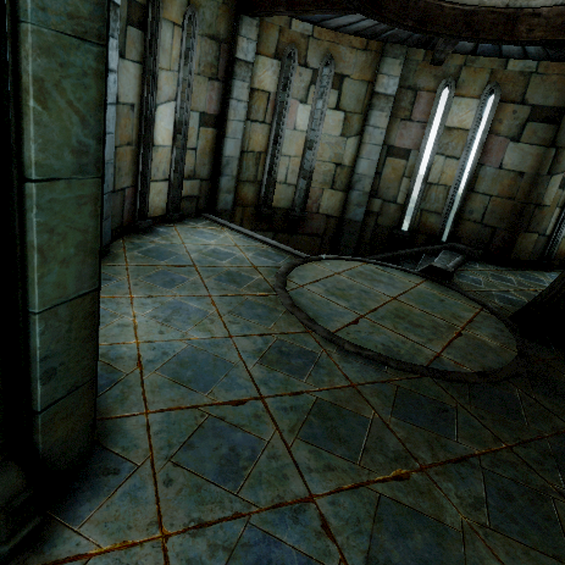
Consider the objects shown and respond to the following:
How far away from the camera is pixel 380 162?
9.20m

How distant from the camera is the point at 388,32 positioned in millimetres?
7340

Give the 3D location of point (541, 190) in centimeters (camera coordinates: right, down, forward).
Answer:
(542, -195, 824)

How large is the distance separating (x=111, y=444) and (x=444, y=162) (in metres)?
8.74

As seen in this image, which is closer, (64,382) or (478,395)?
(64,382)

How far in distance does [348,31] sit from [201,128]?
3740 mm

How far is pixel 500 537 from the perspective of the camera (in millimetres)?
2664

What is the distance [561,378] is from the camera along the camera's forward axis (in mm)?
4706

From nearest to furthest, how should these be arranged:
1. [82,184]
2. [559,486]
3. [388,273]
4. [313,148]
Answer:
[82,184], [559,486], [388,273], [313,148]

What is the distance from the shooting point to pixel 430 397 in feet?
12.7

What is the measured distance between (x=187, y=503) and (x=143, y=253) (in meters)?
4.06

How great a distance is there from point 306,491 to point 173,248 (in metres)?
4.42

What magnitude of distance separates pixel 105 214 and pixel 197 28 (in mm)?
3650

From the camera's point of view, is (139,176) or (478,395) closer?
(478,395)

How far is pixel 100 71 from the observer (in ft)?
5.45

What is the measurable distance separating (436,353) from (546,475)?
1.62m

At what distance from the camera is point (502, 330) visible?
5.66 m

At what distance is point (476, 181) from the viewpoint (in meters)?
8.65

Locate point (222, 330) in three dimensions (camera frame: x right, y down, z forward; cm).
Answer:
(-65, 50, 425)

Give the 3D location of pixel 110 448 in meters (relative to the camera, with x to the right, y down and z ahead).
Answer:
(-1.15, 1.09, 2.66)

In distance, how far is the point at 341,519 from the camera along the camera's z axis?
100 inches

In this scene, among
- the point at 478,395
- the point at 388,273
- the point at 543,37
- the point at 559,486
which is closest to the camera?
the point at 559,486

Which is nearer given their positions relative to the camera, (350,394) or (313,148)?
(350,394)
